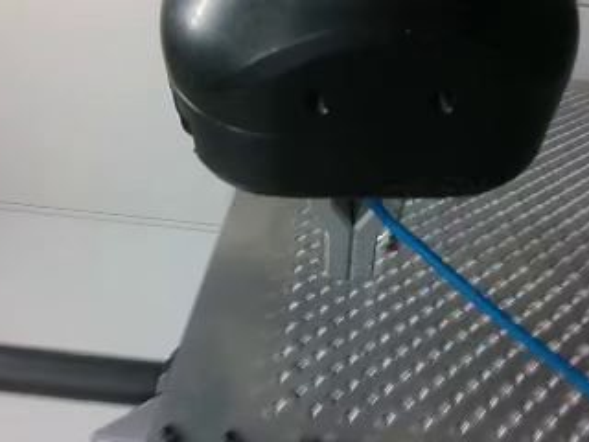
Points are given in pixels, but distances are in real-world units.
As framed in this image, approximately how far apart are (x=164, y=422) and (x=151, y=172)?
1301 millimetres

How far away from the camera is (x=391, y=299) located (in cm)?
38.1

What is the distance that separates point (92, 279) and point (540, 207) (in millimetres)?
1145

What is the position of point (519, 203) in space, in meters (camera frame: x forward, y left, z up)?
(0.510, -0.207, 0.016)

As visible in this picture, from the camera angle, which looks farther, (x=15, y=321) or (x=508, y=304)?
(x=15, y=321)

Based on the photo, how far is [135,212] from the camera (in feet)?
5.240

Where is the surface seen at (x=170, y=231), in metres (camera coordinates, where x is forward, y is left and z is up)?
(1.593, 0.352, -0.029)

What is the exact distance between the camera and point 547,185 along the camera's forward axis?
545mm

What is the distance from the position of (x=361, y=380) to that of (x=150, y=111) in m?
1.232

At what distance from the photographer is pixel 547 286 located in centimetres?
40.9

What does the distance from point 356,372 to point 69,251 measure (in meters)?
1.303

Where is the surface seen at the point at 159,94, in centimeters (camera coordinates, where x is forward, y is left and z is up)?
(139.8, 33.2, 31.0)

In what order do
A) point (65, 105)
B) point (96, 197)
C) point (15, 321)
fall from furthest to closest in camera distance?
point (96, 197)
point (65, 105)
point (15, 321)

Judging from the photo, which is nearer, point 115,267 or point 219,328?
point 219,328

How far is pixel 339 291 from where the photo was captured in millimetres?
384

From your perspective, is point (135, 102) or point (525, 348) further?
point (135, 102)

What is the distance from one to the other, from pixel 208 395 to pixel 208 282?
0.312 ft

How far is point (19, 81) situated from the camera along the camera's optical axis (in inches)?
55.20

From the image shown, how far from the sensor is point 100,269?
1.417 m

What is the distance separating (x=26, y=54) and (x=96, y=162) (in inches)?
12.03

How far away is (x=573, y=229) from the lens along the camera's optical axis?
480 mm

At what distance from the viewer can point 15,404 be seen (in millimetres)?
1062

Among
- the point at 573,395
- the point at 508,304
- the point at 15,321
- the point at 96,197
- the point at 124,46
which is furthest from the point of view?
the point at 96,197
